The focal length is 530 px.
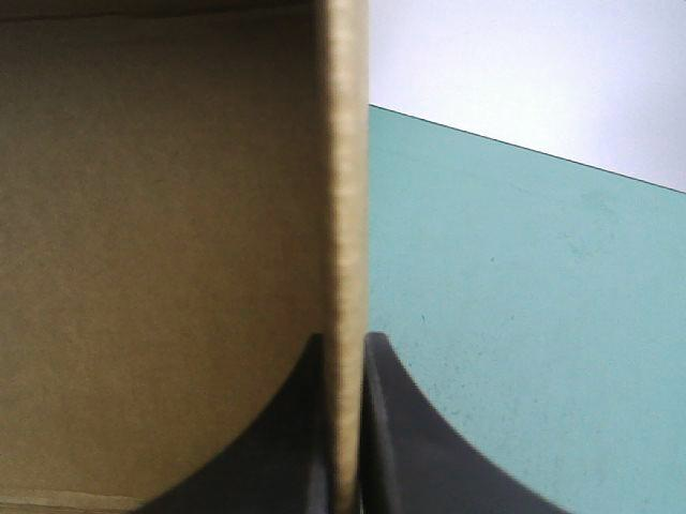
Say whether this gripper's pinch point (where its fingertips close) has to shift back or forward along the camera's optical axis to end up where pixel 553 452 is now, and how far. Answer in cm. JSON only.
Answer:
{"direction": "forward", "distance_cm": 28.2}

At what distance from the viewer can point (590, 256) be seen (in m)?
0.49

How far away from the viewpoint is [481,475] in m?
0.07

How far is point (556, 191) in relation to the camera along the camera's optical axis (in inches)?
20.88

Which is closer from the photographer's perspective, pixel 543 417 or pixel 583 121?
pixel 543 417

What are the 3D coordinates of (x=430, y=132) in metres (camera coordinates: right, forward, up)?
(0.094, 0.561, 0.106)

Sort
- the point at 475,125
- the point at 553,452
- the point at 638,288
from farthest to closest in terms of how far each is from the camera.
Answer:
the point at 475,125
the point at 638,288
the point at 553,452

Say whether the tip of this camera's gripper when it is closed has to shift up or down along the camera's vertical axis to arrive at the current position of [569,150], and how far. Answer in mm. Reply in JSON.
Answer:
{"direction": "up", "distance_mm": 118}

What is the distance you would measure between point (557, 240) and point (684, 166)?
178 millimetres

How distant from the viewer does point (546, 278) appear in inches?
18.88

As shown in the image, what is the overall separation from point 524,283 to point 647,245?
13.1 cm

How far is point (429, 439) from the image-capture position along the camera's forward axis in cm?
7.7

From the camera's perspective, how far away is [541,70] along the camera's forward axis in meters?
0.60

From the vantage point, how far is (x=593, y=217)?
1.693ft

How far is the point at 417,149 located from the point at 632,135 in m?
0.23

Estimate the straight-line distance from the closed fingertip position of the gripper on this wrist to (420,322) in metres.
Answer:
0.34

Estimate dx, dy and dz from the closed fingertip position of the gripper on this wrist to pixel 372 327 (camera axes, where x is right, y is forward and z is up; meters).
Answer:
(0.025, 0.326, -0.048)

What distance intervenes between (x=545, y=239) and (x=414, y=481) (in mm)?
472

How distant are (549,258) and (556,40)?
0.28m

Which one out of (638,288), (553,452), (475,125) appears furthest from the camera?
(475,125)

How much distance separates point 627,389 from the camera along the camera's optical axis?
1.419 ft

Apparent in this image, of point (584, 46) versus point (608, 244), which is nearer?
point (608, 244)

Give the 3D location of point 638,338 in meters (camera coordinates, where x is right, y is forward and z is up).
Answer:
(0.252, 0.455, -0.091)

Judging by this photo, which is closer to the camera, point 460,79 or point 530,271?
point 530,271

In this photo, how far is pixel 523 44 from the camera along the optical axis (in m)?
0.61

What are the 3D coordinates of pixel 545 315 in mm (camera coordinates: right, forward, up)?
(176, 462, -72)
